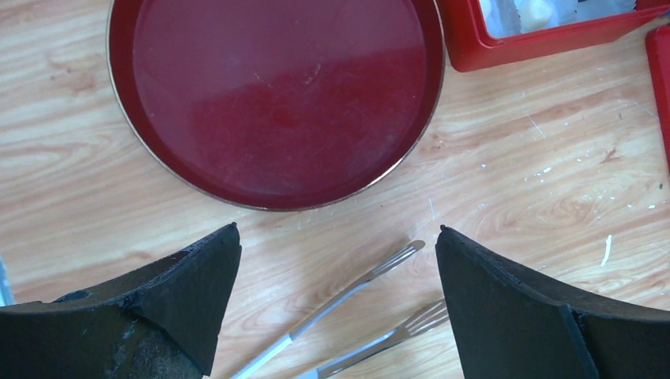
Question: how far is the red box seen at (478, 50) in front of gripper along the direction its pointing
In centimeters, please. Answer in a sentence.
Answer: The axial distance from the jaws to the red box seen at (478, 50) is 21 centimeters.

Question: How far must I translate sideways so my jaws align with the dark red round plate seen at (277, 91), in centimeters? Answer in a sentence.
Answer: The left-right offset of the dark red round plate seen at (277, 91) with respect to the end effector is 6 centimeters to the left.

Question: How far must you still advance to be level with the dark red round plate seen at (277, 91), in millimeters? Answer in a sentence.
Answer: Along where the gripper points, the separation between its tips and the dark red round plate seen at (277, 91) is 201 millimeters.

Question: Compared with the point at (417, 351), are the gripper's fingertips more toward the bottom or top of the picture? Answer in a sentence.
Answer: The gripper's fingertips are closer to the top edge than the point at (417, 351).

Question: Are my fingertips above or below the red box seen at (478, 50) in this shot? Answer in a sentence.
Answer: The fingertips appear below the red box seen at (478, 50) in the shot.

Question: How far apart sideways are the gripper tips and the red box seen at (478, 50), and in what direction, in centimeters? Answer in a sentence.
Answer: The lateral offset of the red box seen at (478, 50) from the gripper fingertips is 12 centimeters to the right.

